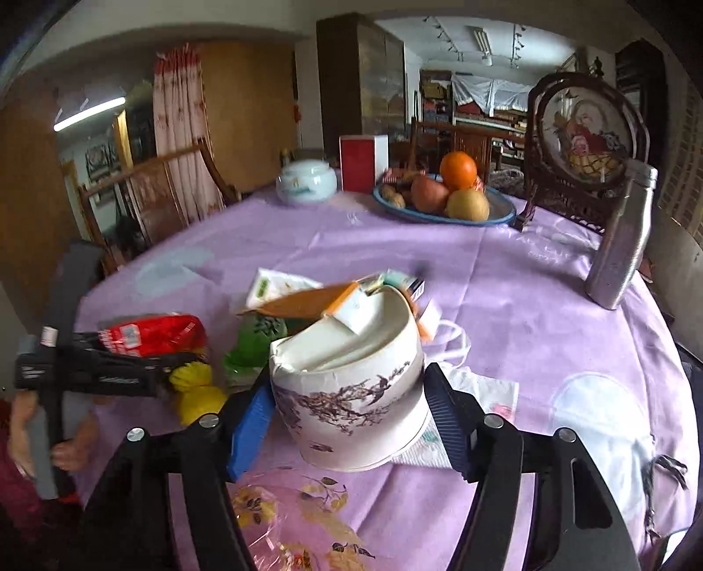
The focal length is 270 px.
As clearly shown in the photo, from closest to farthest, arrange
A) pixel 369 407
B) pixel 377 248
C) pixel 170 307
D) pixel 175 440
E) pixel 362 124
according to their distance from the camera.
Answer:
pixel 175 440, pixel 369 407, pixel 170 307, pixel 377 248, pixel 362 124

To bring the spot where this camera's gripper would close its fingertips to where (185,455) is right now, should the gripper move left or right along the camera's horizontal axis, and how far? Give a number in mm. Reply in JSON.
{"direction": "left", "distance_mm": 49}

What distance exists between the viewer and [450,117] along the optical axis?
3.923m

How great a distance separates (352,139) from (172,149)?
1.587 metres

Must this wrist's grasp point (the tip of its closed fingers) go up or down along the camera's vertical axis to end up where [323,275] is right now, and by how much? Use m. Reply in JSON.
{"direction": "up", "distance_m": 0.066}

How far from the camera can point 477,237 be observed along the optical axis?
1.337 ft

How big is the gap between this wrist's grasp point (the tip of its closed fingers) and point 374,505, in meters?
0.092

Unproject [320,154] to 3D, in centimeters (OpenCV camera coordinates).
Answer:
(-30.1, -128.0, 213.9)

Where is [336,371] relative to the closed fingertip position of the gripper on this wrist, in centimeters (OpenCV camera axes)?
(-0.7, -1.0, -3.3)

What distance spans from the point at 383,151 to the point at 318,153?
6.173 feet

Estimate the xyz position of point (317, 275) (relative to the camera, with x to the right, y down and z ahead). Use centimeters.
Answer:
(-4.6, -3.0, 33.4)

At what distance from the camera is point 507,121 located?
3319 mm

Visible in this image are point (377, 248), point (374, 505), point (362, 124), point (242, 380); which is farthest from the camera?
point (362, 124)

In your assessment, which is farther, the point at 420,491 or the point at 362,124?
the point at 362,124

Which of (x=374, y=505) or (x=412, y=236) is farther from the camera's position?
(x=412, y=236)

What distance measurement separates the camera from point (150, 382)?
0.432 feet

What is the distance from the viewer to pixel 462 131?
0.946 meters

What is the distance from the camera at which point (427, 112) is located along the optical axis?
161.26 inches

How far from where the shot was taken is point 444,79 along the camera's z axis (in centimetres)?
350.4

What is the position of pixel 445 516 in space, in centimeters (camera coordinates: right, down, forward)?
(5.6, 13.4, 12.0)

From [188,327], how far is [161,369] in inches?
3.10

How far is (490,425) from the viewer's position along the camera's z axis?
0.072 metres

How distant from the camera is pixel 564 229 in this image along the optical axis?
0.460m

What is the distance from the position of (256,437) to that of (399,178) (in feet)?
1.806

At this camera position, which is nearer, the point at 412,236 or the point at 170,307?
the point at 170,307

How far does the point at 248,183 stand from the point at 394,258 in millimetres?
2125

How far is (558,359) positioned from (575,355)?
27mm
